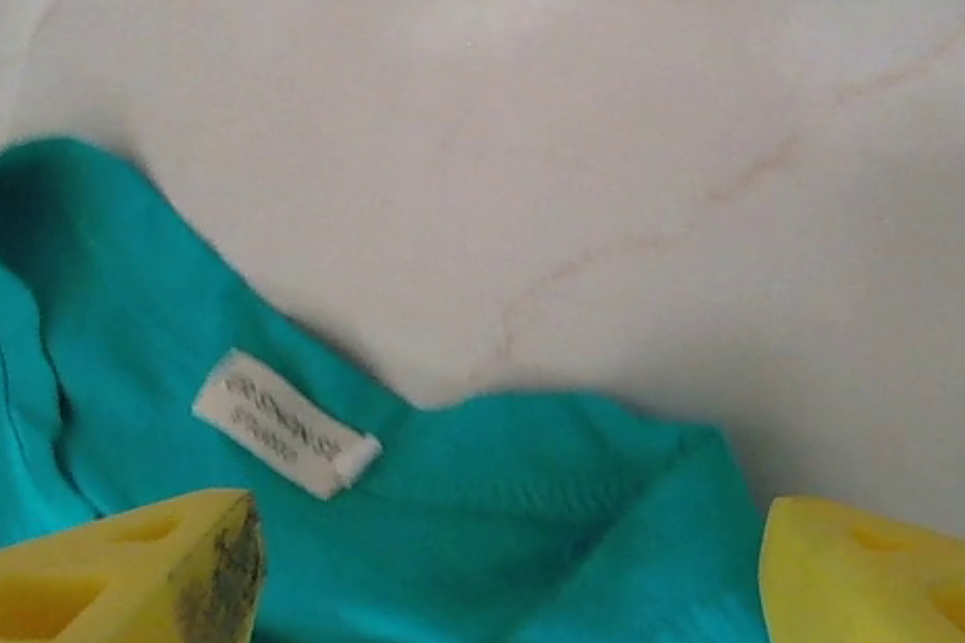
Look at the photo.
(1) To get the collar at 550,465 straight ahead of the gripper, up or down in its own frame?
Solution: Go down.
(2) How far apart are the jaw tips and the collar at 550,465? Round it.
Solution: Distance from the fingertips to the collar at 550,465: 6cm.
